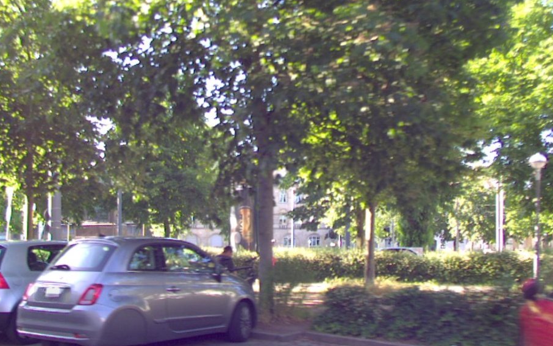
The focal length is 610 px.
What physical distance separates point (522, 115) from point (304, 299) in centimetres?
2161

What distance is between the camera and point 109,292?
6.59 m

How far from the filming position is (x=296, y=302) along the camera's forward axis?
1000 centimetres

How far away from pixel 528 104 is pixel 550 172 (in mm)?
3206

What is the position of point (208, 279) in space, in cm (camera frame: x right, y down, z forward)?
(-91, 137, 795)

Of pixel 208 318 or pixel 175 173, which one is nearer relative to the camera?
pixel 208 318

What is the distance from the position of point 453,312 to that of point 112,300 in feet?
14.4

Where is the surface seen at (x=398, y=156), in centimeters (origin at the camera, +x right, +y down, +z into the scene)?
(216, -26, 1113)

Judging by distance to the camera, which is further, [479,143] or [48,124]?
[48,124]

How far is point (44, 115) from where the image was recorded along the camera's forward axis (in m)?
12.2

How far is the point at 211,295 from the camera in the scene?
7.87 metres

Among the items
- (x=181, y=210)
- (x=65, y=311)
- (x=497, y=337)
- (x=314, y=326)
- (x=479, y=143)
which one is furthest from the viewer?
(x=181, y=210)

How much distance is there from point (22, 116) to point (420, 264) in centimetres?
1331

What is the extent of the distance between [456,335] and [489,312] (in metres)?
0.51

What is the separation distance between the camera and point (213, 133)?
41.3 ft

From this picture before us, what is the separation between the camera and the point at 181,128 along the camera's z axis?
12694 millimetres

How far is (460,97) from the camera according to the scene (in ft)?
36.5

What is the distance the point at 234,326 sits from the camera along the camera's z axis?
27.0ft

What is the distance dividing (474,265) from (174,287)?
48.6 feet

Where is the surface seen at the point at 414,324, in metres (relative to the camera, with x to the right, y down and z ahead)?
(1.88, 2.01, 8.28)

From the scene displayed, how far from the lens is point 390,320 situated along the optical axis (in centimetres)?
860

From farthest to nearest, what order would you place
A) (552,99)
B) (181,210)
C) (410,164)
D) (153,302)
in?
(181,210) > (552,99) > (410,164) > (153,302)
